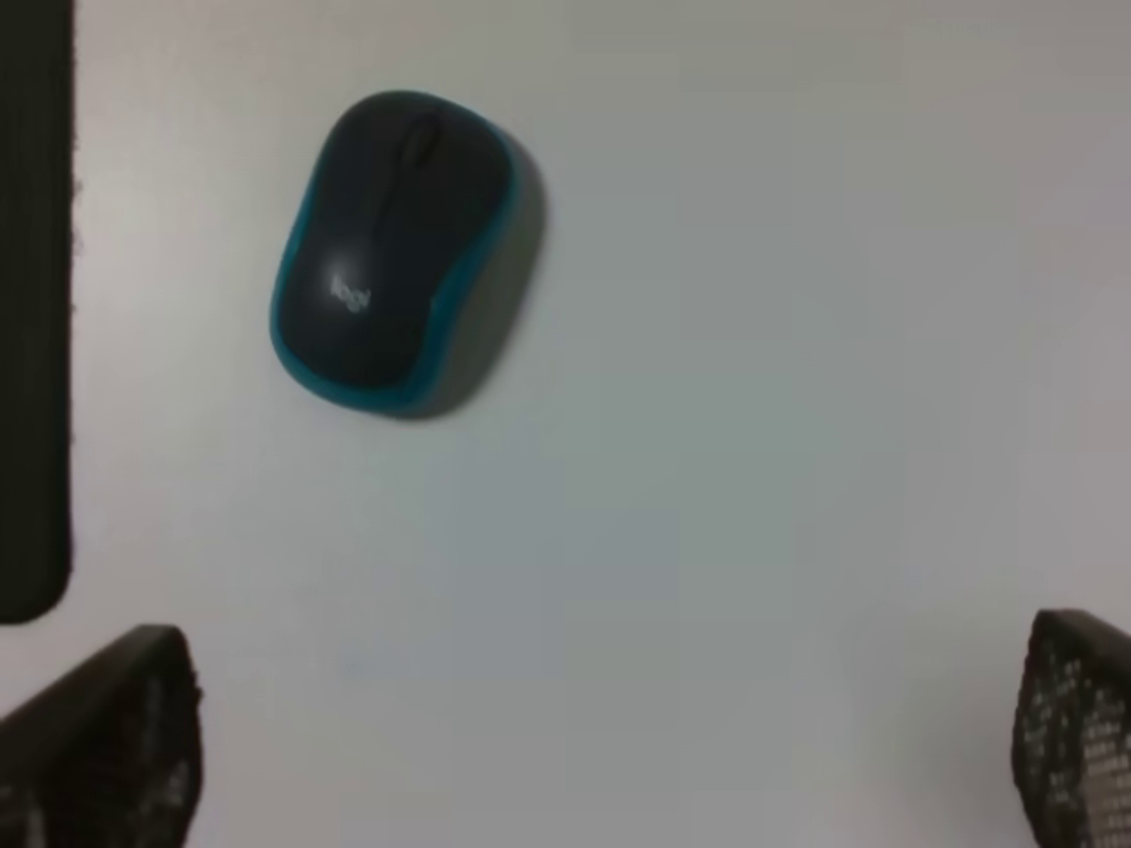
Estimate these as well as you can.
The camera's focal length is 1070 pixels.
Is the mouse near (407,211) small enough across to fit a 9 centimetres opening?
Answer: yes
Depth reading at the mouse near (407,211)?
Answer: 31.3 centimetres
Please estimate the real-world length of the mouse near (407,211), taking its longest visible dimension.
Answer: 9.7 centimetres
